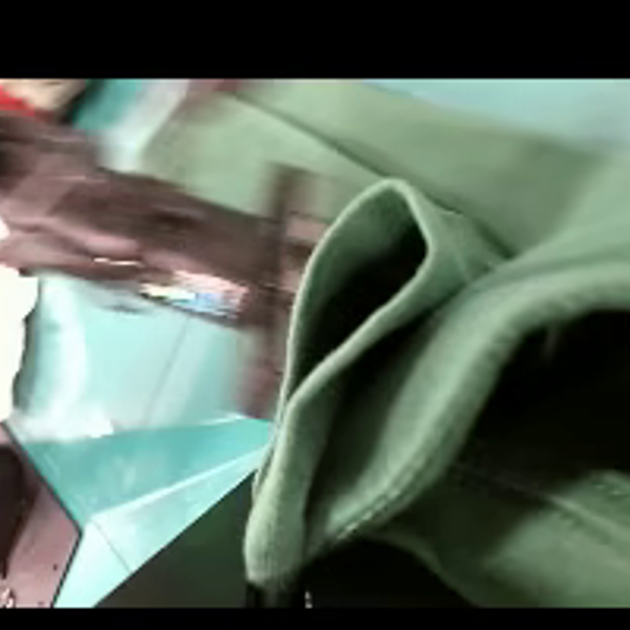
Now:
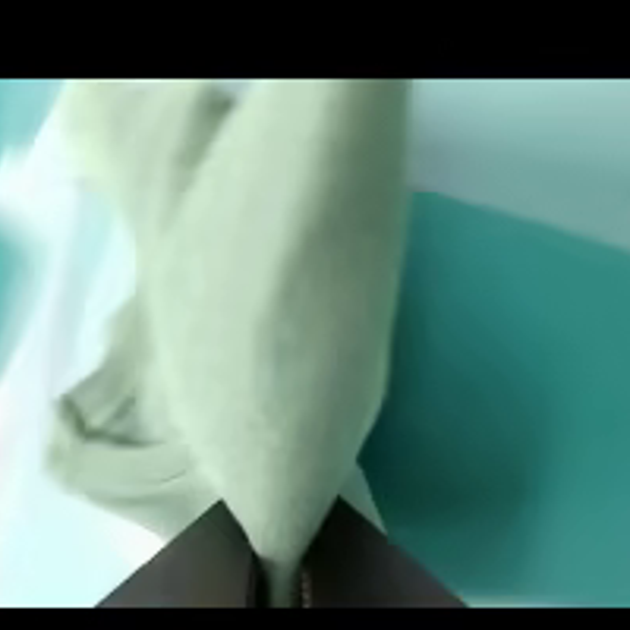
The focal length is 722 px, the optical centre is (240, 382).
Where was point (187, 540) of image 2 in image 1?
on the gripper
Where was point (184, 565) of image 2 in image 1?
on the gripper
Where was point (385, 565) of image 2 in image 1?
on the gripper
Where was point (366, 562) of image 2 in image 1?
on the gripper
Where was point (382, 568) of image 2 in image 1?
on the gripper
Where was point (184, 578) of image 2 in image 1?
on the gripper
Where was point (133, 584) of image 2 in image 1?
on the gripper
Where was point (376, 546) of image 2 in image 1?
on the gripper
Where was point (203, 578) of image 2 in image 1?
on the gripper
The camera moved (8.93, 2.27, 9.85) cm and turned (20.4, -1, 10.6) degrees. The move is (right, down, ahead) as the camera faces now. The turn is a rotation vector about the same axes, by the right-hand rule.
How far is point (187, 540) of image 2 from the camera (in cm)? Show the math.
Same point in image 1: it moves with the camera, so can't triangulate
Estimated depth ≈ 12.7 cm
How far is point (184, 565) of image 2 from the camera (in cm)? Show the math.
Same point in image 1: it moves with the camera, so can't triangulate
Estimated depth ≈ 11.6 cm
